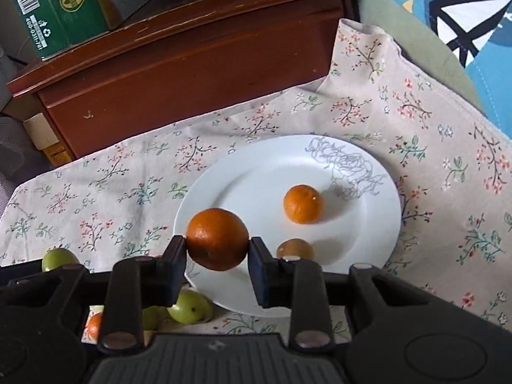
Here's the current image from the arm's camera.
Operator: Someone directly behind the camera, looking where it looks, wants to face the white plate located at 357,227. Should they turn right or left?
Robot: Right
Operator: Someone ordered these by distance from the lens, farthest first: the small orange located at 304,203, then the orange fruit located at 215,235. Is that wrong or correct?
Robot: Correct
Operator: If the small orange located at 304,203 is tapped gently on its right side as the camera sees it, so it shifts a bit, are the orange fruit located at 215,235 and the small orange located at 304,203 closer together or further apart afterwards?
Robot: Closer together
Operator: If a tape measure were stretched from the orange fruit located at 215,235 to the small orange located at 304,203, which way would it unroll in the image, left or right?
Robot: Right
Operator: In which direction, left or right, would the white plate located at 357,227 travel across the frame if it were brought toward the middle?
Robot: Left
